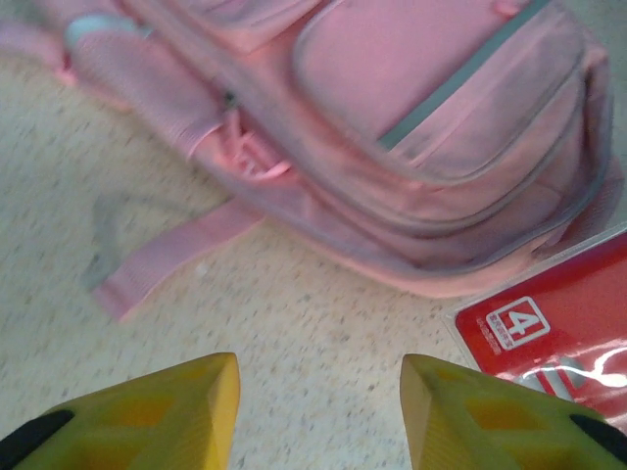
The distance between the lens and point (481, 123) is 24.6 centimeters.
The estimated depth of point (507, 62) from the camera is 26.7 centimeters.
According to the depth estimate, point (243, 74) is 22.9 centimeters from the camera.
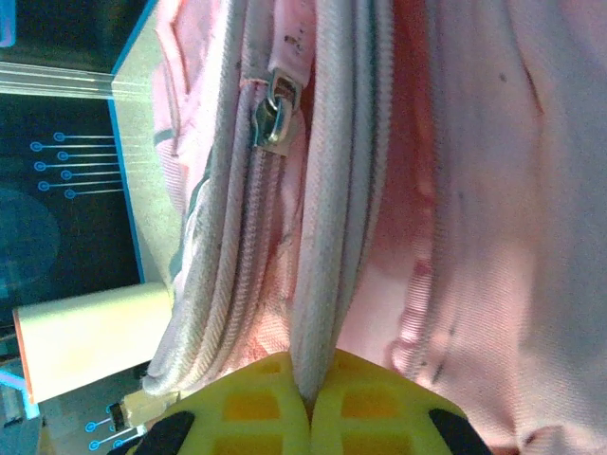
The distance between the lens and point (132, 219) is 74.3 centimeters.
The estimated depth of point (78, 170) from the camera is 71.1 centimeters.
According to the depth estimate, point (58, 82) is 68.2 centimeters from the camera.
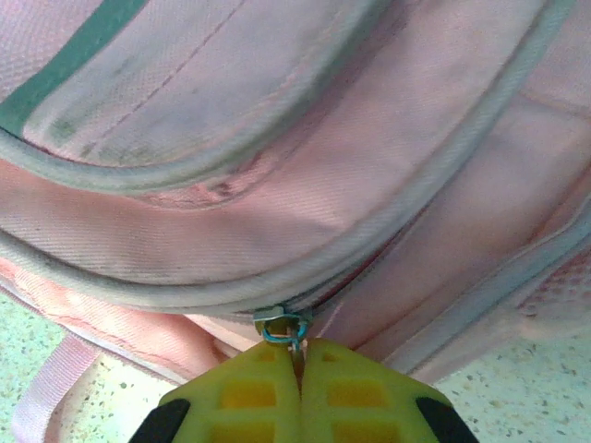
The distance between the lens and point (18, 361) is 20.5 centimeters.
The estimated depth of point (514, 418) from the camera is 14.9 centimeters.
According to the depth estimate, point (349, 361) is 7.7 centimeters from the camera.
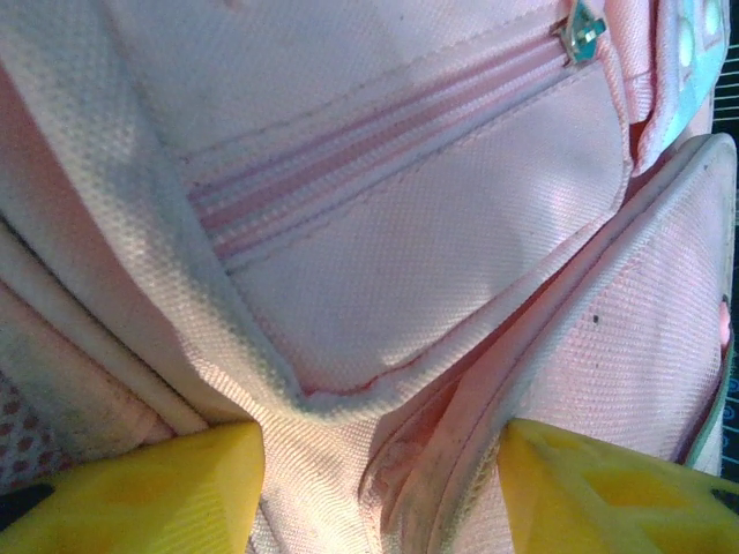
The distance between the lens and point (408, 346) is 8.1 centimeters.
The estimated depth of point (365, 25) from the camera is 7.6 centimeters.
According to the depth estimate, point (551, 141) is 10.6 centimeters from the camera.
